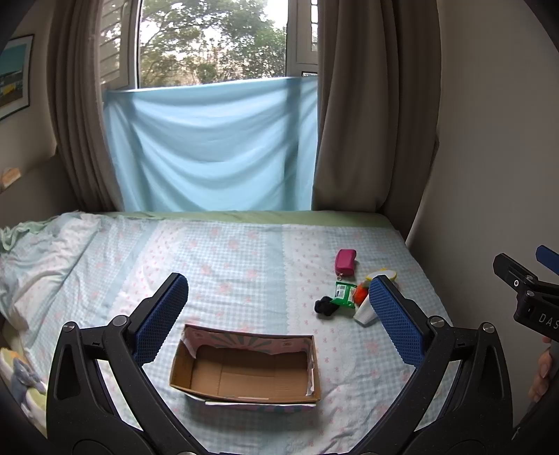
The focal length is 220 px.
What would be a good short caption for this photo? Gripper over a bed by a window
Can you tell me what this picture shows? A black gripper with blue textured pads reaches over a bed with a patterned cover, where an open cardboard box and a few small items lie in front of a curtained window.
What's the length of the vector from the green packet at pixel [343, 295] to the open cardboard box at pixel [244, 371]? Use cm. 36.6 centimetres
please estimate depth for the black sock ball at pixel [324, 307]
Use cm. 58.0 centimetres
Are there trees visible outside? Yes, green trees can be seen through the upper part of the window.
Compute the depth of the blue cloth at pixel [213, 147] in camera coordinates. Use cm. 108.4 centimetres
